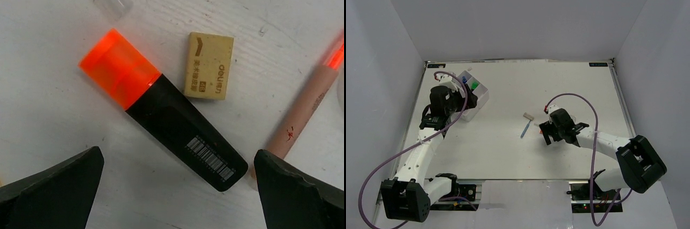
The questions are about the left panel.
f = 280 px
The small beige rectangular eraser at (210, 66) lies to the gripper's right.
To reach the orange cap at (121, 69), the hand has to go left.
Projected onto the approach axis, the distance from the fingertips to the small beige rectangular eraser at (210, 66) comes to 0.029 m.
